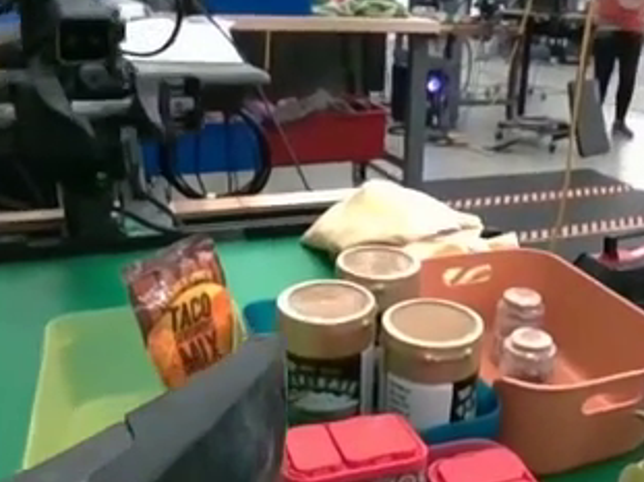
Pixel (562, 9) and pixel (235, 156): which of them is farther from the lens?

Pixel (562, 9).

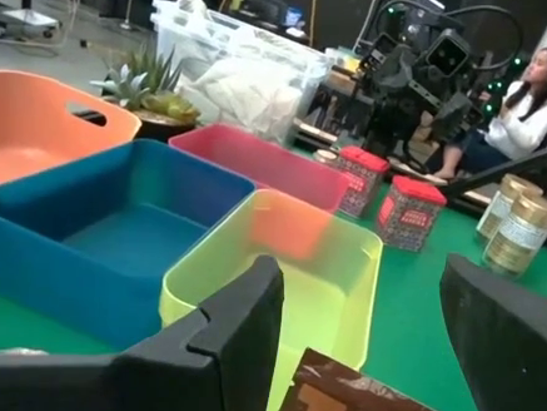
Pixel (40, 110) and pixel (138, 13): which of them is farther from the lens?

Pixel (138, 13).

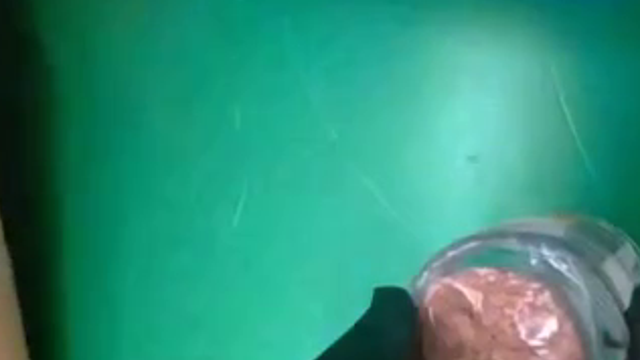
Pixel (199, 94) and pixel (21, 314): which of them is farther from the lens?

Pixel (21, 314).

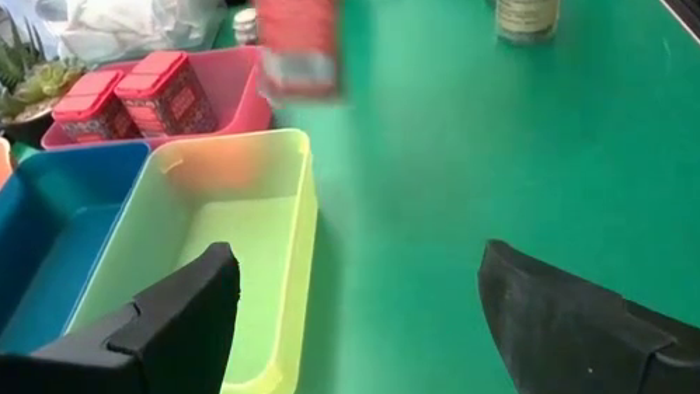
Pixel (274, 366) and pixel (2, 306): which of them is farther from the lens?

Pixel (2, 306).

